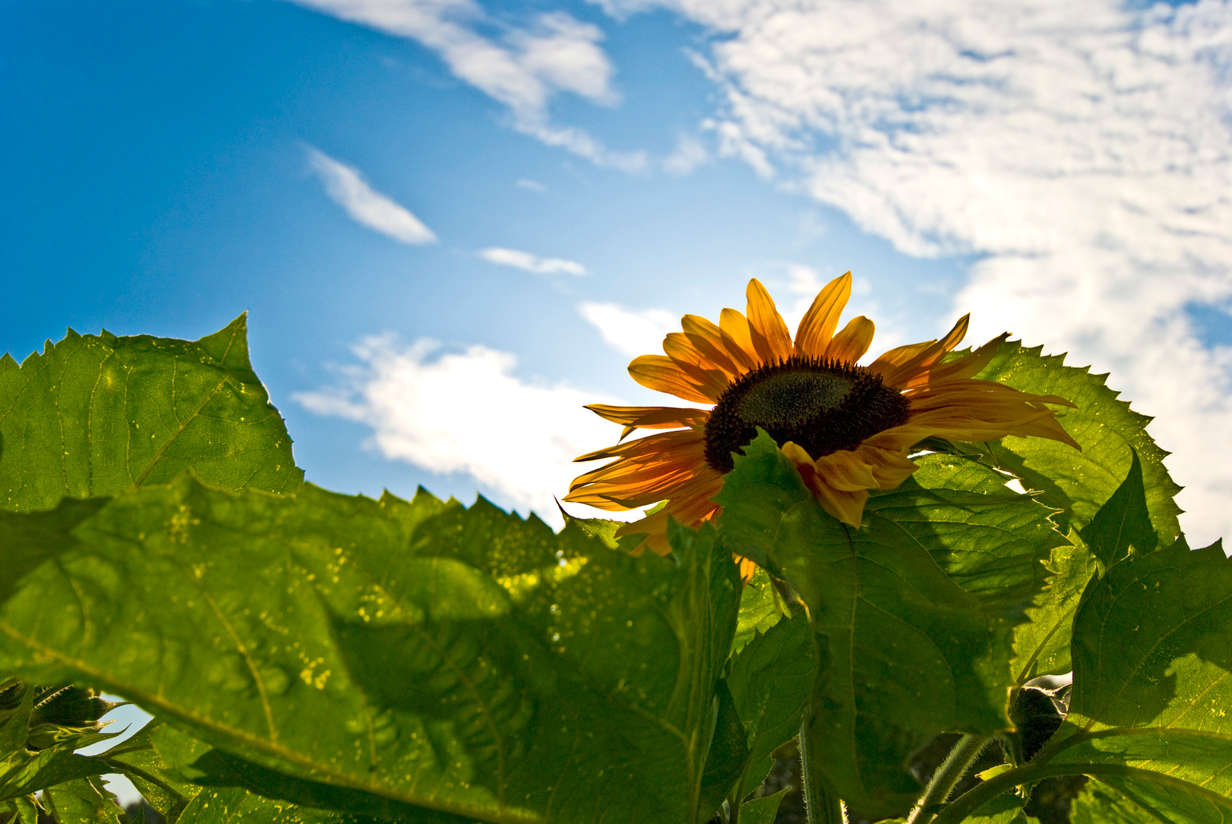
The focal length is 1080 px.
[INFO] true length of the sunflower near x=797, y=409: 0.188 meters
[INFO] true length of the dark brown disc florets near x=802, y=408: 0.077 meters
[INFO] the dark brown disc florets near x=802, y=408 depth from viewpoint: 0.417 meters
